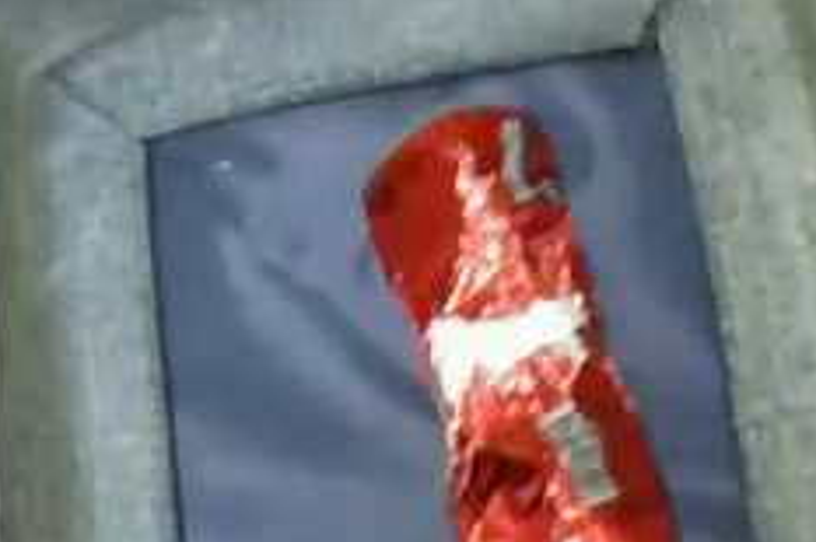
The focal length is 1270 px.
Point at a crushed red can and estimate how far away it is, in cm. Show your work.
Position in the image: (565, 522)
Edge pixels: (435, 387), (601, 331)
Size in the image = √((601 − 435)² + (387 − 331)²) = 175 px
True size ≈ 4.3 cm
Distance from the camera = focal length × true size ÷ size in the image = 1270 × 4.3 ÷ 175 = 31.2 cm
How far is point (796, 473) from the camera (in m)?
0.311
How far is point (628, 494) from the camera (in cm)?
29.1
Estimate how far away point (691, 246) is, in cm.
34.4
